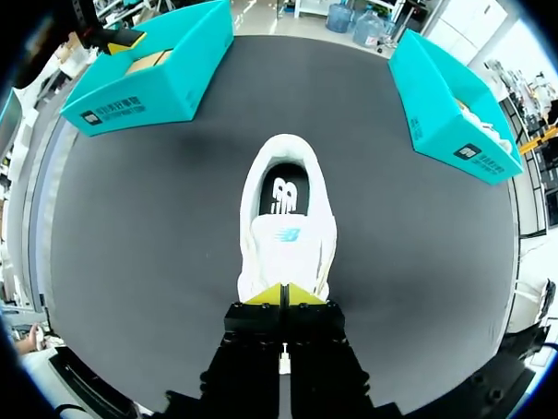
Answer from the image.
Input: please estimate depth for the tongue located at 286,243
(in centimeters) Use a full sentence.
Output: The tongue located at 286,243 has a depth from the camera of 16.0 cm.
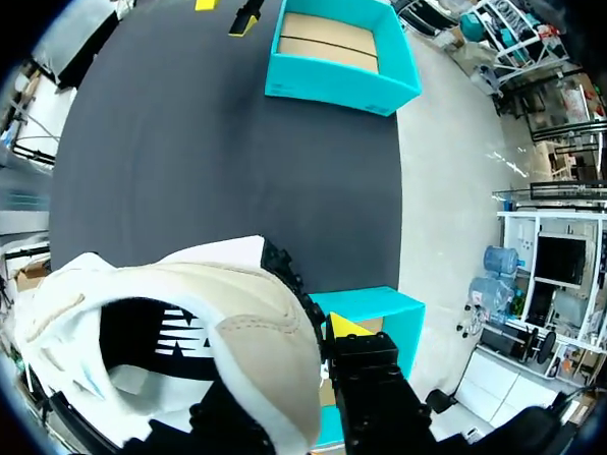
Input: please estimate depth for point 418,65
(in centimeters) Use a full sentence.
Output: Point 418,65 has a depth from the camera of 140.0 cm.
